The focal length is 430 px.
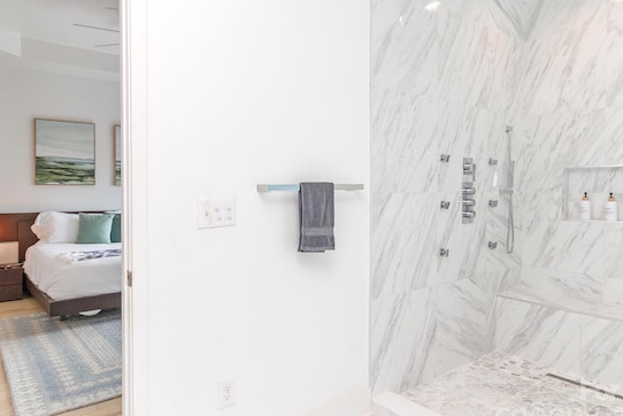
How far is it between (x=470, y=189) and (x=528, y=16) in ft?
5.24

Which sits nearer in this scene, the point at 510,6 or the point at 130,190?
the point at 130,190

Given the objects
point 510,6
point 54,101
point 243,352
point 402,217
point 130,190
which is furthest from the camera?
point 54,101

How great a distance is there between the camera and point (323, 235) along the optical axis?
204 cm

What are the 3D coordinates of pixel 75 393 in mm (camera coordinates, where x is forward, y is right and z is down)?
(2740, -1442, 1135)

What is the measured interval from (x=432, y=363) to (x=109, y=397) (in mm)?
1997

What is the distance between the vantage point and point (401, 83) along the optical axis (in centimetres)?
251

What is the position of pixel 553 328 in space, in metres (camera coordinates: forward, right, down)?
(2.89, 1.65, 0.82)

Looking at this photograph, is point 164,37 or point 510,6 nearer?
point 164,37

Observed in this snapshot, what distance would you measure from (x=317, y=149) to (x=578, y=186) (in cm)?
224

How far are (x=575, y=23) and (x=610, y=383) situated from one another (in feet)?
8.19

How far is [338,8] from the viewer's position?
2.20 metres

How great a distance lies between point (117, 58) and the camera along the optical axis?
16.5 ft

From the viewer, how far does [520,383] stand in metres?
2.68

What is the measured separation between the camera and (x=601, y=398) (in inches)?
97.3

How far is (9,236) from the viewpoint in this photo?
5416 millimetres

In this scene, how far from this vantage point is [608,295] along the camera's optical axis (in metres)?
2.97

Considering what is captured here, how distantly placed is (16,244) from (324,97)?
502 cm

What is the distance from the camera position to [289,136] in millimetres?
2051

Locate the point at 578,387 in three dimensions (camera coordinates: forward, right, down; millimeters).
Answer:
(2612, 1645, 1106)

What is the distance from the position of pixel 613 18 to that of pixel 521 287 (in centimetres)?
207

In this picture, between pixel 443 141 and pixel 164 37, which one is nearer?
pixel 164 37

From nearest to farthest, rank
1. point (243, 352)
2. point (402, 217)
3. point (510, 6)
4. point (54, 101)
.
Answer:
point (243, 352) → point (402, 217) → point (510, 6) → point (54, 101)
